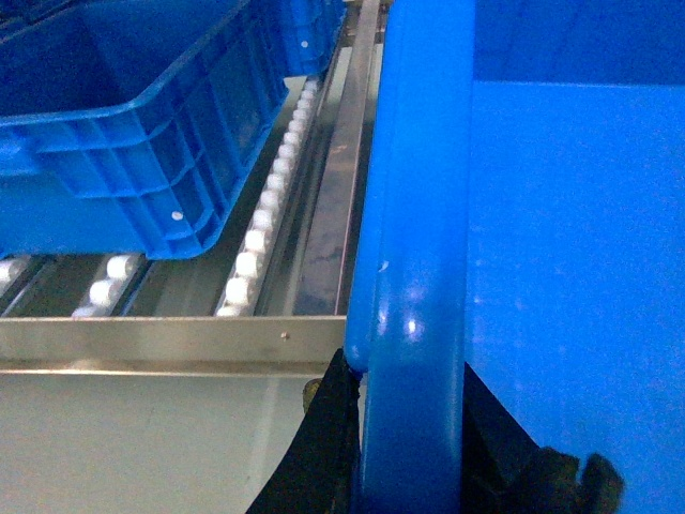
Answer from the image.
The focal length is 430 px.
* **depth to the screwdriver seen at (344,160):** no screwdriver in this image
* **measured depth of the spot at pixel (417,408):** 68 mm
